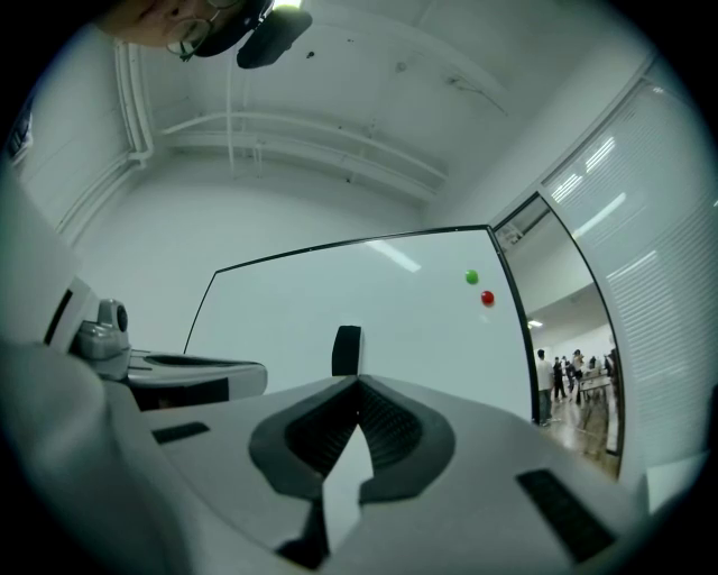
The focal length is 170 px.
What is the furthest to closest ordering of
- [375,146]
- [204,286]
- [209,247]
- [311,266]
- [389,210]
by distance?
[389,210], [375,146], [209,247], [204,286], [311,266]

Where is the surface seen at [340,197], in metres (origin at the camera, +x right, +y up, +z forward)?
(-0.245, 1.084, 1.868)

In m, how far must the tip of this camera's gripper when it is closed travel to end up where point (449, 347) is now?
0.267

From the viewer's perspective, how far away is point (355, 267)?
45.9 centimetres

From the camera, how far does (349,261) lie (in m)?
0.477

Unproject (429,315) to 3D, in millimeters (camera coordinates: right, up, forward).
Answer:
(143, -57, 341)

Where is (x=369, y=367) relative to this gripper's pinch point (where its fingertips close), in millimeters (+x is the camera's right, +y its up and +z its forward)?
(24, -105, 212)

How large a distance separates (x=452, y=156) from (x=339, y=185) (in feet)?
4.956

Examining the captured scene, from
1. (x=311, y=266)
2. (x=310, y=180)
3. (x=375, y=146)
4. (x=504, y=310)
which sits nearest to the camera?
(x=504, y=310)

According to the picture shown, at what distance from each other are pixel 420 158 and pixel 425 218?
0.808 meters

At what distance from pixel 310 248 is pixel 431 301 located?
0.420 m

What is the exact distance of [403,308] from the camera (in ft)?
1.194

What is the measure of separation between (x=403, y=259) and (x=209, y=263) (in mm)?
1405

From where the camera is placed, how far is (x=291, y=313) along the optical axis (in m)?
0.439

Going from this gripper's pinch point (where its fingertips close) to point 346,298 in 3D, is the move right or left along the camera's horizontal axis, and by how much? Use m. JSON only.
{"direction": "left", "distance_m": 0.030}

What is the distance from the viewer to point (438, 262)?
39.7cm

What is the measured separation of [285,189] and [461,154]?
209.1cm

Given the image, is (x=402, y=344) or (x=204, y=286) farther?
(x=204, y=286)

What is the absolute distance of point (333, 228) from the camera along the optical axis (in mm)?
1628

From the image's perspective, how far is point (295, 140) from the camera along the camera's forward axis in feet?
4.513

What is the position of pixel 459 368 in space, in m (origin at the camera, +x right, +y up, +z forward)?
(0.182, -0.149, 0.271)

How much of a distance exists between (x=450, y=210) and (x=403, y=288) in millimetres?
1876

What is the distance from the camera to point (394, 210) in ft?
7.159

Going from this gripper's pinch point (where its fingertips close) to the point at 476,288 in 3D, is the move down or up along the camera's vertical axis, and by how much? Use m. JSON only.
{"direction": "up", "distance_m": 0.053}

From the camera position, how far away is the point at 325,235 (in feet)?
5.120

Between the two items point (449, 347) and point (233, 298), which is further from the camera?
point (233, 298)
